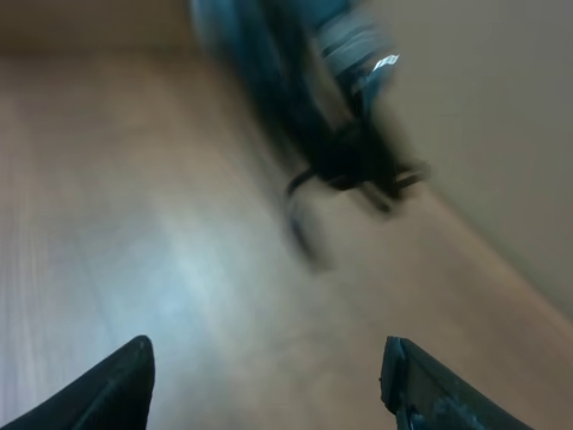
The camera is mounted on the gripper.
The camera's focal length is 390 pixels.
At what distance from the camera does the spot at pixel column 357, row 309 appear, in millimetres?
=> around 403 millimetres
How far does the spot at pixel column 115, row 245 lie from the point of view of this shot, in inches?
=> around 16 inches
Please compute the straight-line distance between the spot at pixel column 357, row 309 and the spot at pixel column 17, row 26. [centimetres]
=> around 68 centimetres
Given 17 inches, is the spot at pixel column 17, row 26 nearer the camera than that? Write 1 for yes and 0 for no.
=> 0
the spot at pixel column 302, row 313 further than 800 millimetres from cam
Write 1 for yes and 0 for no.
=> 0
